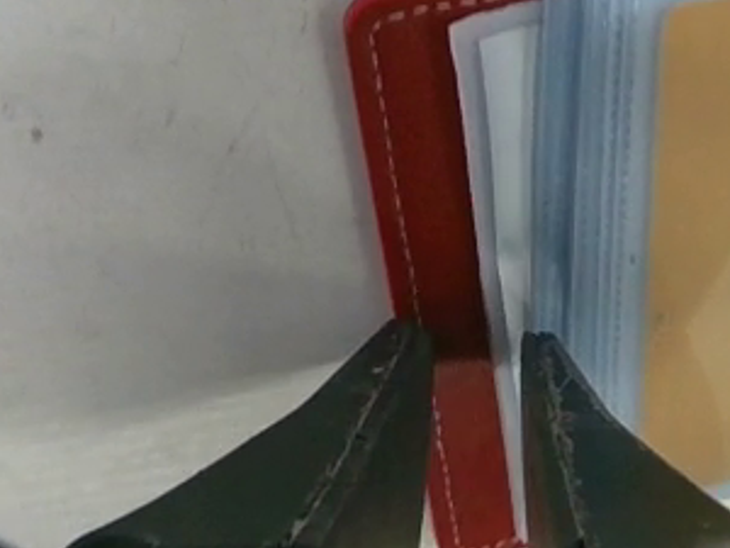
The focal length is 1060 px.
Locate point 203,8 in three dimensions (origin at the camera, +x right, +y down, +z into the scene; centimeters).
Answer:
(-1.8, -3.0, 12.2)

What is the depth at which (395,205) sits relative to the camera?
0.143 meters

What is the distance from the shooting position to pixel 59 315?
5.56 inches

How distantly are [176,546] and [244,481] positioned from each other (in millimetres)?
17

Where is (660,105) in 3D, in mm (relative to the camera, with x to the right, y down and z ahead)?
(36, -21, 126)

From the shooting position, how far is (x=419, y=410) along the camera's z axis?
0.457ft

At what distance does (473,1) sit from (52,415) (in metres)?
0.079

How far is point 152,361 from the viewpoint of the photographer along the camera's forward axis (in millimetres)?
149

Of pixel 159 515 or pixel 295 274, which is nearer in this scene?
pixel 159 515

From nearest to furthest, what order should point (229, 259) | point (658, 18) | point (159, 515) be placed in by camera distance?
point (159, 515) < point (658, 18) < point (229, 259)

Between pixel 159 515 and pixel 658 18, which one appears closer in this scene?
pixel 159 515

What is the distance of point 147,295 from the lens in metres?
0.143

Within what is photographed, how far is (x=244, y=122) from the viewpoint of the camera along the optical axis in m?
0.132

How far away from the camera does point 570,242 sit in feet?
0.458

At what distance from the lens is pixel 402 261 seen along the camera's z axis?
14.8cm

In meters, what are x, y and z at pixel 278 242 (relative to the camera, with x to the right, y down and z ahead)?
(-0.011, -0.004, 0.143)

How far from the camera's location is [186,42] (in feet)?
0.408

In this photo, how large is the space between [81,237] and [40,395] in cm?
2.5

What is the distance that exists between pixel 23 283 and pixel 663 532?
0.091 metres

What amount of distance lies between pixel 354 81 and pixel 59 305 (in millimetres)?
47

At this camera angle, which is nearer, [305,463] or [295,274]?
[305,463]

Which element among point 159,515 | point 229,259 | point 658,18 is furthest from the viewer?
point 229,259
